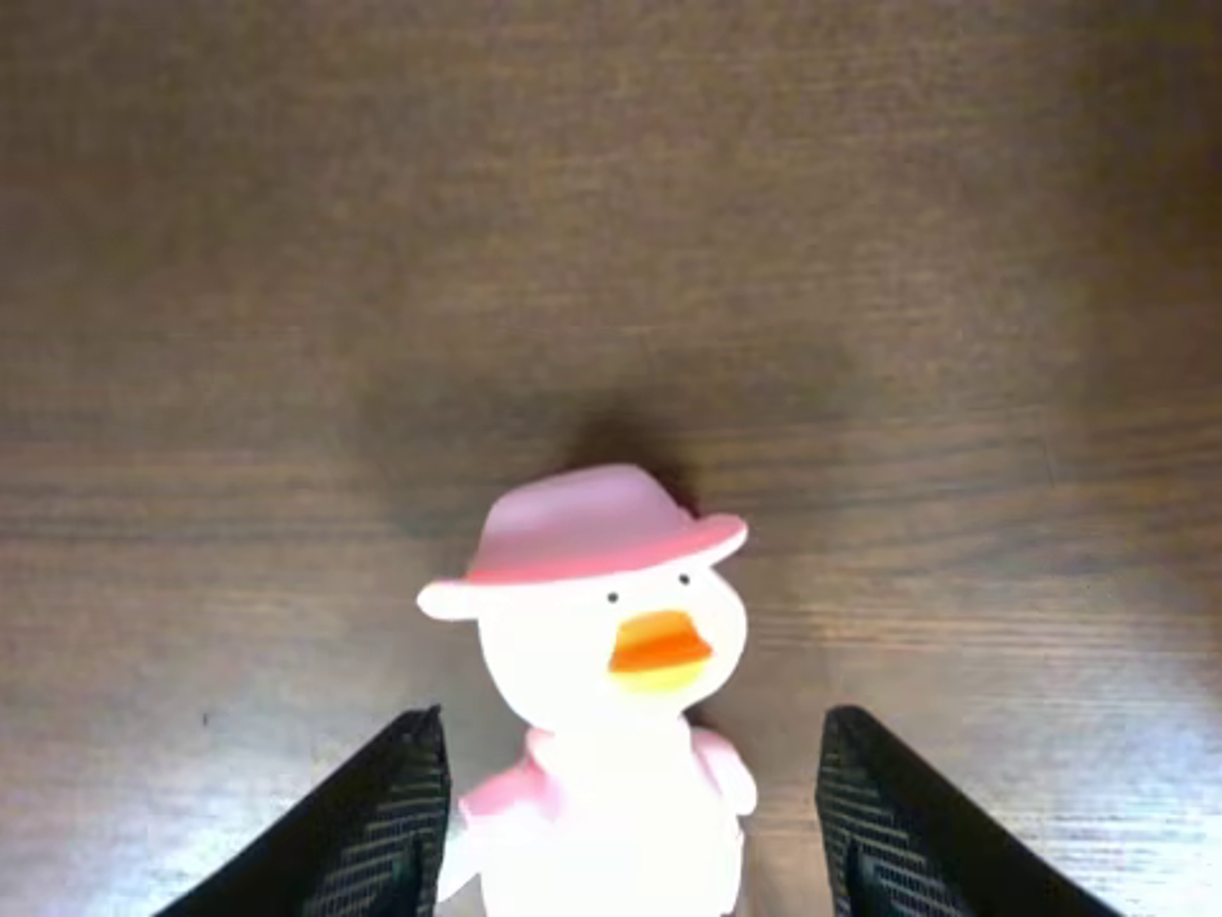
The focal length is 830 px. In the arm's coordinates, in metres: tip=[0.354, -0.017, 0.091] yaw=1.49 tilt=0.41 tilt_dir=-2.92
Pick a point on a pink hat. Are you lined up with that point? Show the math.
Pink hat: pixel (581, 526)
Where the gripper would land: (673, 628)
Offset right in the image: about -0.018 m
Offset up in the image: about 0.017 m
Image right, in the arm's axes = (cos(yaw), sin(yaw)) = (cos(1.49), sin(1.49)) = (0.081, 0.997)
Image up, in the arm's axes = (-sin(yaw), cos(yaw)) = (-0.997, 0.081)
Move = offset right * image right + offset up * image up = -0.018 * (0.081, 0.997) + 0.017 * (-0.997, 0.081) = (-0.018, -0.017) m
Goal = tip + move = (0.354, -0.017) + (-0.018, -0.017) = (0.336, -0.034) m
Distance to move = sqrt((-0.018)^2 + (-0.017)^2) = 0.025 m
Lined up (within 0.02 m)? 0.025 >= 0.02, so no
